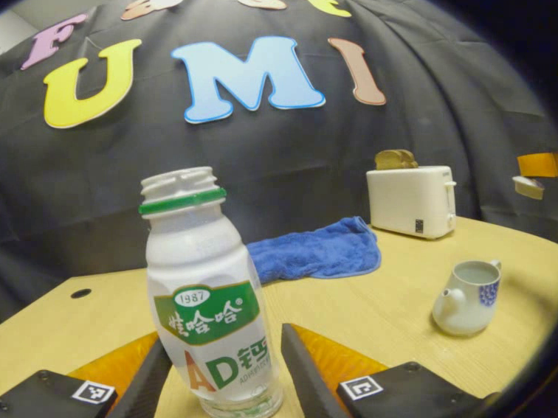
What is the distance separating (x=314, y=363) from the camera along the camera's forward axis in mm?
93

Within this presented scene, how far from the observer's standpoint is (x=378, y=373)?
0.072m

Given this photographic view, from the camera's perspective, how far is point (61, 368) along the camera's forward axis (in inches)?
5.20

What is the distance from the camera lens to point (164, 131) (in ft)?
1.711

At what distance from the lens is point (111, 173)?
0.494 metres

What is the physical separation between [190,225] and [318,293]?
0.310 metres

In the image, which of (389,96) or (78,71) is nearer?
(78,71)

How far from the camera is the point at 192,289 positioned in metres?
0.087

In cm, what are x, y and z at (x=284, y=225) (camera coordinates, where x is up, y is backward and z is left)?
(-4.8, -62.1, -1.5)

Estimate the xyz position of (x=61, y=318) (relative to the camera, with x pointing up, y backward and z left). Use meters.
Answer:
(-0.241, -0.263, 0.407)

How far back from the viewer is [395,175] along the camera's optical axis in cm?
53.8

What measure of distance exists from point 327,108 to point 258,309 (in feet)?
2.153

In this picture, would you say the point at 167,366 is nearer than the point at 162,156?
Yes

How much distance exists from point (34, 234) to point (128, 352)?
74.5 centimetres

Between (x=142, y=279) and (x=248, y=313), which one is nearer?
(x=248, y=313)

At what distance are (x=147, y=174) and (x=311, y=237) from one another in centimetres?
43.9

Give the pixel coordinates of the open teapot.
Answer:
[467, 298]

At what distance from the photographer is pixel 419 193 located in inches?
19.04

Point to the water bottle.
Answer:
[207,298]
